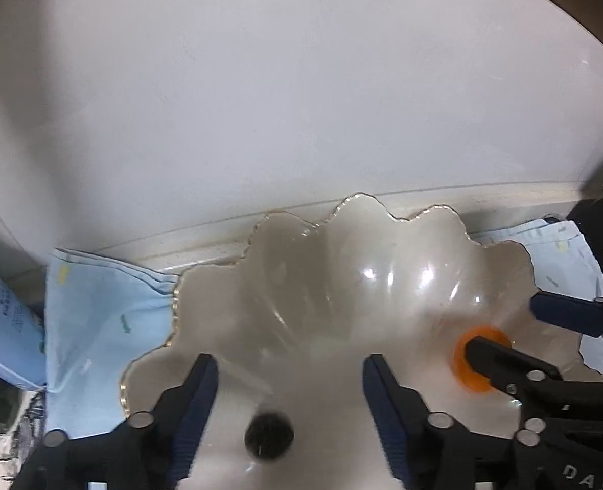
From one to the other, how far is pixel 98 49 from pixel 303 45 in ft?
0.315

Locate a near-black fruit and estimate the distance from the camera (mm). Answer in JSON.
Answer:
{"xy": [268, 436], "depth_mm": 156}

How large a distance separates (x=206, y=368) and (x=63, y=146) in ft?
0.447

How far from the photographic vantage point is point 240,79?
0.450ft

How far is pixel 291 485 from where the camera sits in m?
0.139

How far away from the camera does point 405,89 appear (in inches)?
6.46

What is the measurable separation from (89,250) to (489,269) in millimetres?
279

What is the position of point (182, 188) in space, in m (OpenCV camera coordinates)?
(-0.069, -0.035, 0.174)

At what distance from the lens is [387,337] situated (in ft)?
0.669

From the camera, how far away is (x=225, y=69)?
5.14 inches

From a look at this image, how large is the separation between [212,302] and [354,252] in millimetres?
99

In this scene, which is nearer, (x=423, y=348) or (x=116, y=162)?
(x=116, y=162)

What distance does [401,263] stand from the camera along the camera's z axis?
211 mm

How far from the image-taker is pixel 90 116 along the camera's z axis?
0.121m

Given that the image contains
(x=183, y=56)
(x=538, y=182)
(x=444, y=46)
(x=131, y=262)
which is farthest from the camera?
(x=538, y=182)

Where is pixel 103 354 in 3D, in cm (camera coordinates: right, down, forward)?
(-14.4, 7.6, 18.5)

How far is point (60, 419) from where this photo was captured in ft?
0.481

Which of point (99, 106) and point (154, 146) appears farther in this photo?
point (154, 146)
